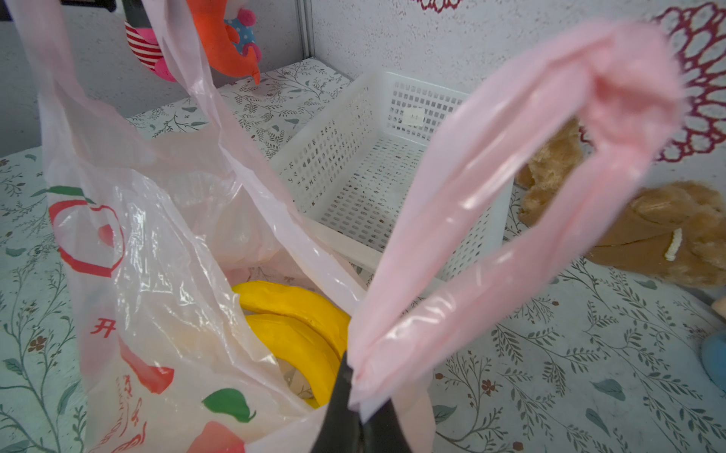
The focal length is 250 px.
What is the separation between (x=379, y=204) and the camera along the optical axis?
40.5cm

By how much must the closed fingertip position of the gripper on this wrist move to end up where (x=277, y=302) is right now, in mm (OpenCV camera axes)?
(-77, 20, 141)

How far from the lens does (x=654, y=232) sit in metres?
0.277

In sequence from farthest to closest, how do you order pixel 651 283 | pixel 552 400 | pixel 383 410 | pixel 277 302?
pixel 651 283, pixel 552 400, pixel 277 302, pixel 383 410

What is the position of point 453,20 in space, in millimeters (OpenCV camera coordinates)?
(163, -328, 441)

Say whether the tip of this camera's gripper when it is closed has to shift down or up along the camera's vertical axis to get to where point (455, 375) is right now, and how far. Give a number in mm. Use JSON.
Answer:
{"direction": "down", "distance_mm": 105}

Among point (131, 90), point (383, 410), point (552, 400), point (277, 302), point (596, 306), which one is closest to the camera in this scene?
point (383, 410)

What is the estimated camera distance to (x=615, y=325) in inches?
12.28

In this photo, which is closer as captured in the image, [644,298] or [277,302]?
[277,302]

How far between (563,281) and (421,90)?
351mm

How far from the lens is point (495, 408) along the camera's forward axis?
0.259 meters

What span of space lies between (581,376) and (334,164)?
39.5 centimetres

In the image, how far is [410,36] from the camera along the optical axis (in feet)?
1.674

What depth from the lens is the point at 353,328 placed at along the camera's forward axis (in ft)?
0.278

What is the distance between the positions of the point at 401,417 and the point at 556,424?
0.245 metres

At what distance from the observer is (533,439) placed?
245mm

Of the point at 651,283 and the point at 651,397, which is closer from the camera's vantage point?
the point at 651,397

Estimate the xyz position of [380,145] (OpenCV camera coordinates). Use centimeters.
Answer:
(4.0, -13.9, 49.1)

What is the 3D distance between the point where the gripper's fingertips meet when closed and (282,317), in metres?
0.158

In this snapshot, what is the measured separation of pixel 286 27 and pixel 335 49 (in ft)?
0.492

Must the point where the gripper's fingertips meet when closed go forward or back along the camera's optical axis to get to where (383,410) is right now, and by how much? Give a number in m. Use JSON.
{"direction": "back", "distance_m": 0.029}

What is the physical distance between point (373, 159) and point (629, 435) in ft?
1.461

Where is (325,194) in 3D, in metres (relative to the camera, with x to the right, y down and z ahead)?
(-0.054, -0.040, 0.400)

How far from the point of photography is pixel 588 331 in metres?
0.306

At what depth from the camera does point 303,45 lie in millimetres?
742

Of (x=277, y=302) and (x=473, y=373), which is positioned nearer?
(x=277, y=302)

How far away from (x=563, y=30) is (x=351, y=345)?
47.9cm
